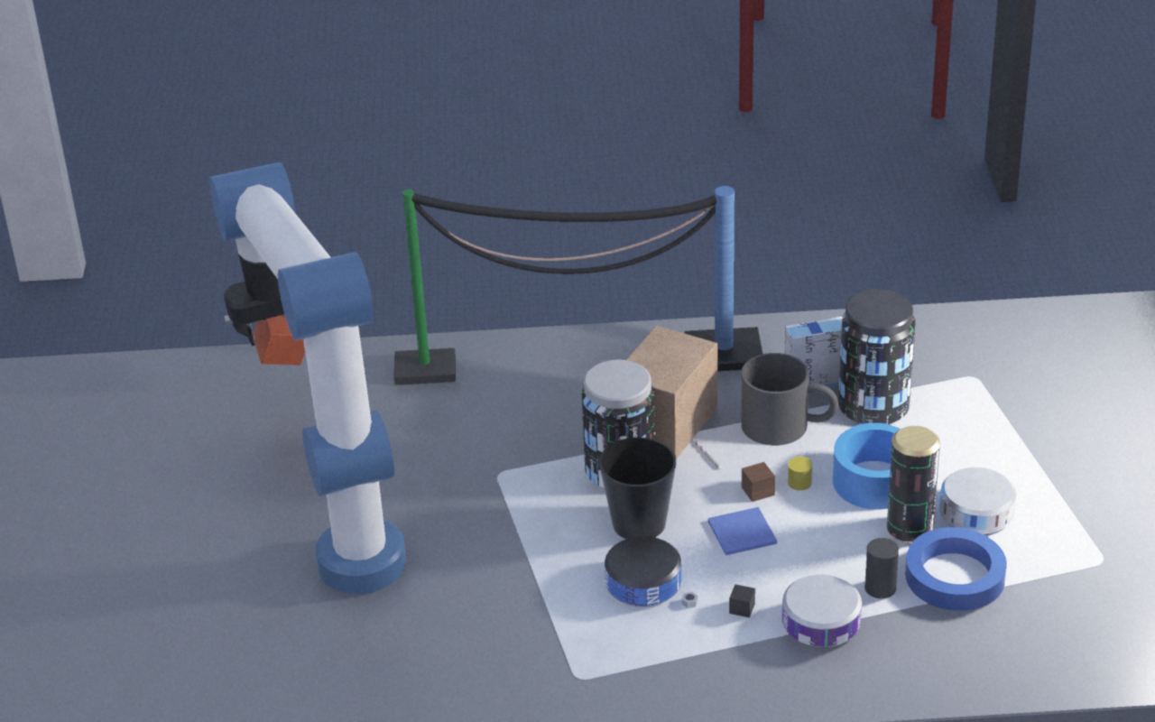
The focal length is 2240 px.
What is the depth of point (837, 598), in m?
2.411
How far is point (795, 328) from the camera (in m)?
2.716
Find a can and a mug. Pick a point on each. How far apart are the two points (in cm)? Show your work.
Can: at (977, 499), depth ~ 253.3 cm
Mug: at (779, 399), depth ~ 263.5 cm
Gap in the image plane ~ 24.2 cm
Depth gap = 263.5 - 253.3 = 10.2 cm
Distance = sqrt(gap in the image plane**2 + depth gap**2) = sqrt(24.2**2 + 10.2**2) = 26.3 cm
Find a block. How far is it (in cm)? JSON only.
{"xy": [742, 600], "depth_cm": 243.1}
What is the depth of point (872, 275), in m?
4.002
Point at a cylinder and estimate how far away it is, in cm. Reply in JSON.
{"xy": [799, 473], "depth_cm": 259.4}
